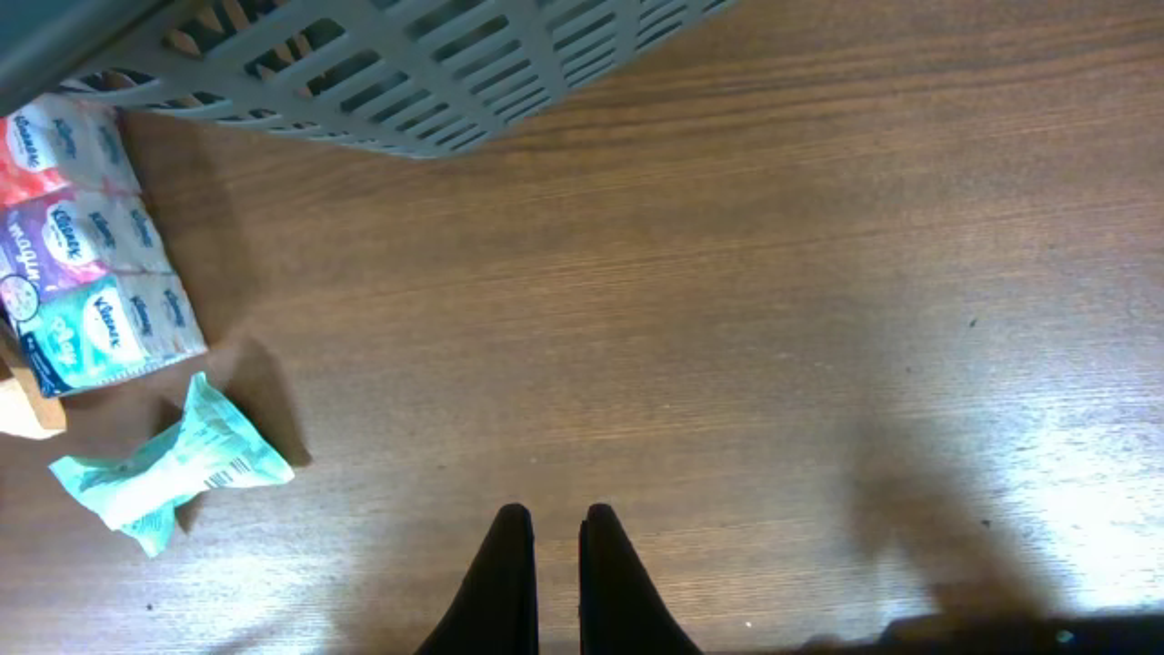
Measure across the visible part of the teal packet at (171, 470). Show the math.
Physical size ~ 10.3 cm
Edge pixels: (99, 516), (250, 422)
Size in pixels = sqrt((250 - 99)**2 + (516 - 422)**2) = 178 px
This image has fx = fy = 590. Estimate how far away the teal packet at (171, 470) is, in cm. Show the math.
Depth = focal length * physical size / size in pixels = 590 * 10.3 / 178 = 34.1 cm
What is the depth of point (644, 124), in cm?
34.0
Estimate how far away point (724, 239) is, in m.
0.340
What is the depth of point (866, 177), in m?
0.329
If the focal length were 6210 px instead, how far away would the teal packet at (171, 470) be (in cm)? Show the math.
Depth = focal length * physical size / size in pixels = 6210 * 10.3 / 178 = 359.3 cm
